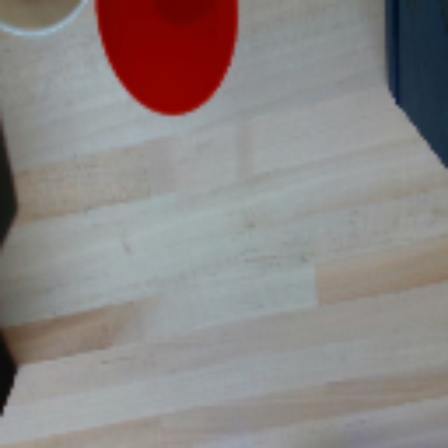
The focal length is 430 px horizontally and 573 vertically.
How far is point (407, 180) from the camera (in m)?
0.34
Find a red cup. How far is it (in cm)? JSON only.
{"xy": [169, 50], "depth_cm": 26.5}
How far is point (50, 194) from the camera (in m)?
0.34
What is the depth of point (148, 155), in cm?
33.1
